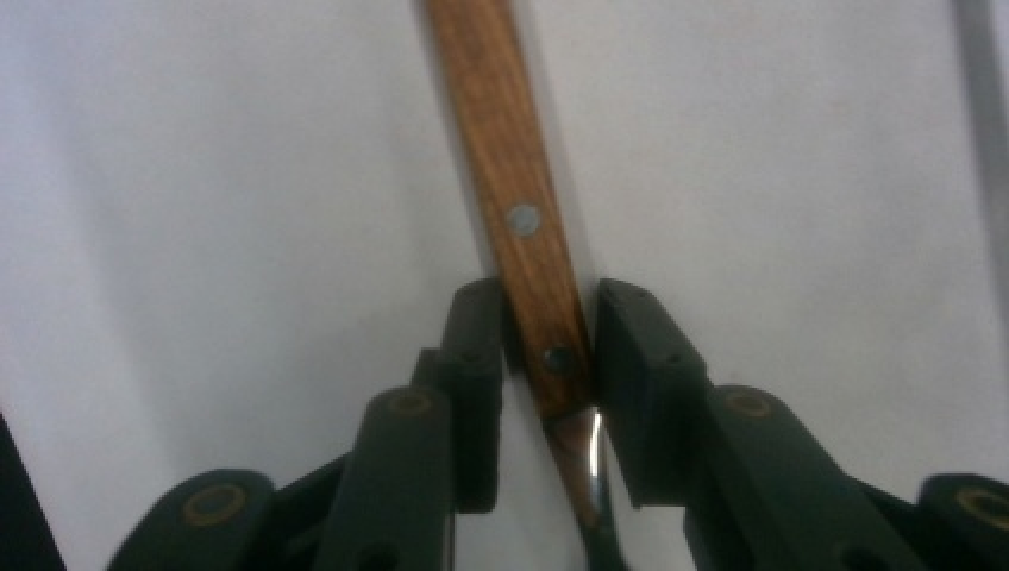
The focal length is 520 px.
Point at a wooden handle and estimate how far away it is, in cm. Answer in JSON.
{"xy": [536, 286], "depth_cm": 8.5}
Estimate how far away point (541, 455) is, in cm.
10.5
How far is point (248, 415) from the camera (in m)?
0.112
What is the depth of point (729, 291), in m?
0.110
